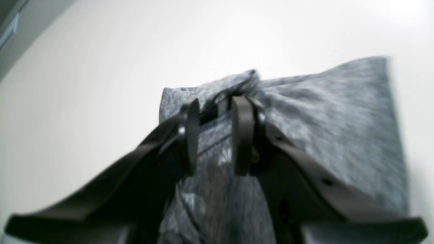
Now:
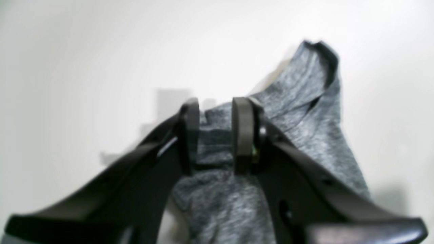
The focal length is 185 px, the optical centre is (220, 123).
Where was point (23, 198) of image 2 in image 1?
hidden
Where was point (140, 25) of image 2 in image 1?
[117, 60]
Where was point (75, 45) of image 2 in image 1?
[82, 89]
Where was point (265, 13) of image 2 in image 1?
[205, 11]
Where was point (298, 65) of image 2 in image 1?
moved
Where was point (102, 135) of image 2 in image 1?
[105, 155]
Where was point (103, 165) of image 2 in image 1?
hidden
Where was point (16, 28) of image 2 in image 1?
[51, 87]
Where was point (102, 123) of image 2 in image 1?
[104, 145]
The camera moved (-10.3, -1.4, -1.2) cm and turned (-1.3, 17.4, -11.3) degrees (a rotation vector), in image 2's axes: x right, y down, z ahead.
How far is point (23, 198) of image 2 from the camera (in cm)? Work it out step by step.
In image 1: hidden, so can't triangulate
Depth ≈ 20.8 cm
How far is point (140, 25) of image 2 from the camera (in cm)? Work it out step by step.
In image 1: (117, 60)
Lens distortion: small
Corrected for the turn = (117, 60) rotated by (1.3, -17.4, 11.3) degrees = (45, 8)
Disparity in x = 45 - 140 = -95 px
Pixels from centre = 45 - 220 = -175 px
Depth = (focal length · move right - pixels from centre · move ahead) / disparity = (185 · (-10.3) - (-175) · (-1.2)) / (-95) = (-1905.5 - 210) / (-95) = -2115.5 / (-95) = 22.3 cm
